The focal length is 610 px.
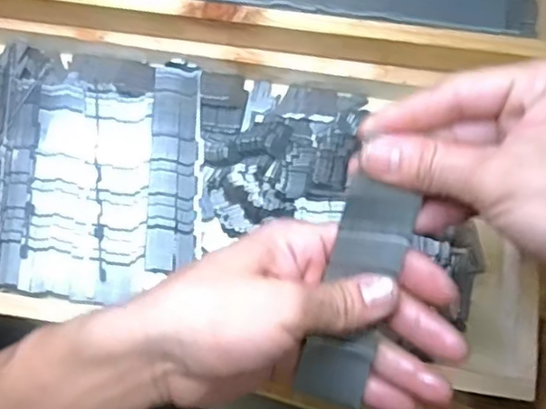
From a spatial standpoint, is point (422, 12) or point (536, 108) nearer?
point (536, 108)

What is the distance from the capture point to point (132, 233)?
0.387 m

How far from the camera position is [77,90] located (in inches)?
16.07

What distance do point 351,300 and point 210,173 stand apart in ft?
0.506

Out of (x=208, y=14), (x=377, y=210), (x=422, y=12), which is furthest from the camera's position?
(x=422, y=12)

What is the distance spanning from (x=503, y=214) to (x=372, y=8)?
21.0 centimetres

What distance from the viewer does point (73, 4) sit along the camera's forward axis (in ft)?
1.268

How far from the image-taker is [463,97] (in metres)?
0.278

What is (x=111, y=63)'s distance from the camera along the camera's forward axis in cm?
42.2

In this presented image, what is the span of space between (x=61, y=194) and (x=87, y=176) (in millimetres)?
21

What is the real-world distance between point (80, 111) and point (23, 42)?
0.068 metres

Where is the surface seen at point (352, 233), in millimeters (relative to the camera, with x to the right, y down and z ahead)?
(38, 14, 303)

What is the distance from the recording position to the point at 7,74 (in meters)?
0.404

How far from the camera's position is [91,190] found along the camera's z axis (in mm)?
393

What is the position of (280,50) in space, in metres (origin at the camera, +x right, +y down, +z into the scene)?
(0.004, -0.100, 0.398)

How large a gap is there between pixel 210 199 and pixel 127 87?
0.325 ft

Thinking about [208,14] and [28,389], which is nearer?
[28,389]

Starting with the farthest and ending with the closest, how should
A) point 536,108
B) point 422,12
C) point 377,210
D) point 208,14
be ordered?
point 422,12
point 208,14
point 377,210
point 536,108

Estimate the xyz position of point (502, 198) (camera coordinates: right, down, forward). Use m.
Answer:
(0.089, -0.002, 0.250)

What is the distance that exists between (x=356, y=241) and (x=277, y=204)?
0.352 ft

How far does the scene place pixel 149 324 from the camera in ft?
0.869

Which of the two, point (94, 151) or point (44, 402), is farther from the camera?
point (94, 151)

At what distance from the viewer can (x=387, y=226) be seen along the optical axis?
302mm
